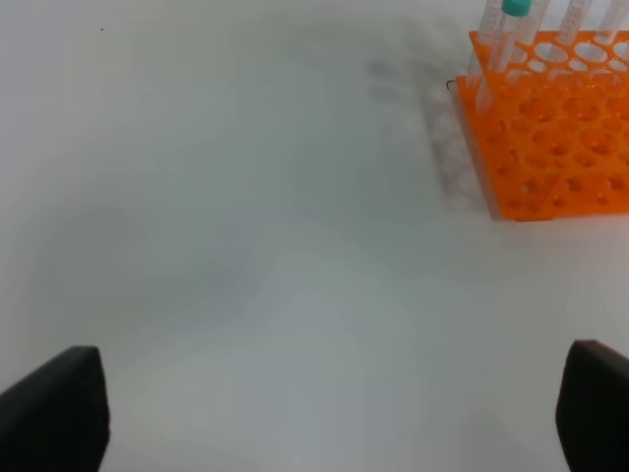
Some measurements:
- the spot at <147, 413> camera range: 14.2 in
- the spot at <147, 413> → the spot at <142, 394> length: 0.5 in
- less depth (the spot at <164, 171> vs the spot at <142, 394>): The spot at <142, 394>
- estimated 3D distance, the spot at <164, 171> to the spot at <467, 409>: 11.4 in
